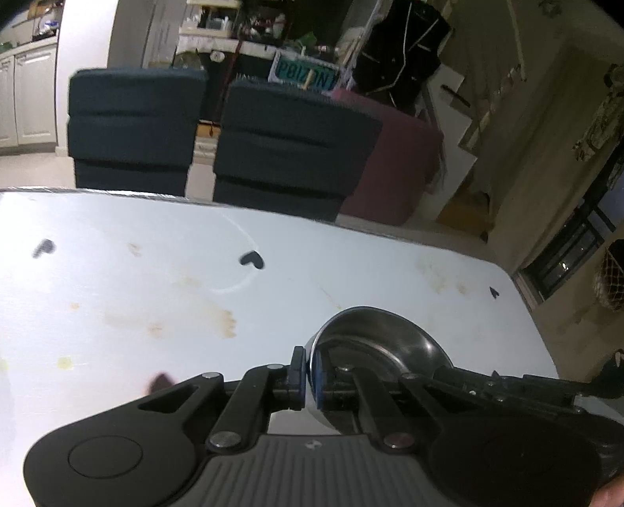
Let me know the depth of the steel bowl near <376, 340>.
around 19.5 cm

Using depth, how far is the table near <353, 266> from the steel bowl near <376, 340>?
around 17.9 cm

Is it the case that the table near <353, 266> is closer to the camera than the point at <333, 392>? (yes/no)
no

Compute the depth of the point at <308, 200> in camera coordinates.
around 78.9 cm

